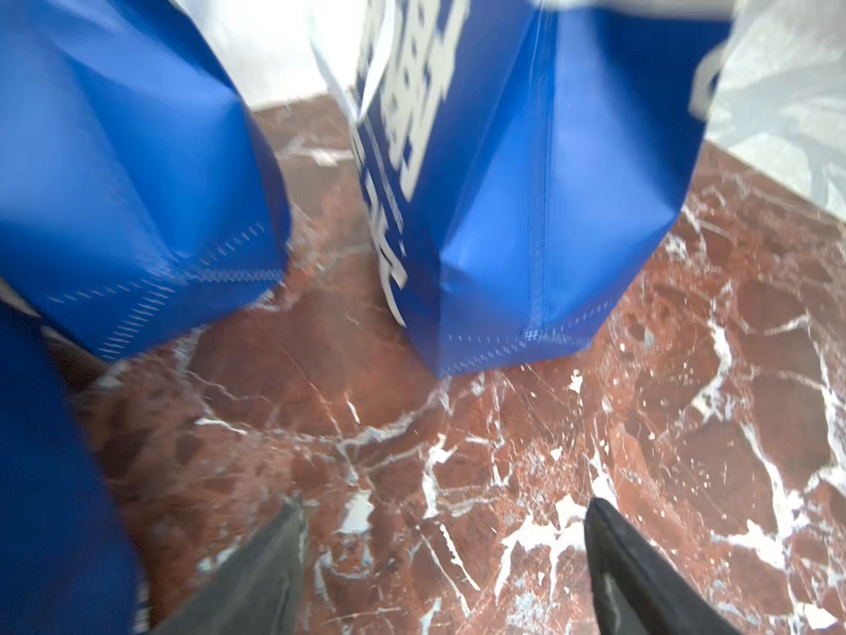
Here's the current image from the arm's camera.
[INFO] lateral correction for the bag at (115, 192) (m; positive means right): -0.146
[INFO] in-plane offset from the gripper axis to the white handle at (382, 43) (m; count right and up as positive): (-0.031, 0.122)
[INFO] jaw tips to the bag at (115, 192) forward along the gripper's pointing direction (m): 0.100
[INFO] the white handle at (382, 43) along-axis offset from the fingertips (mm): 153
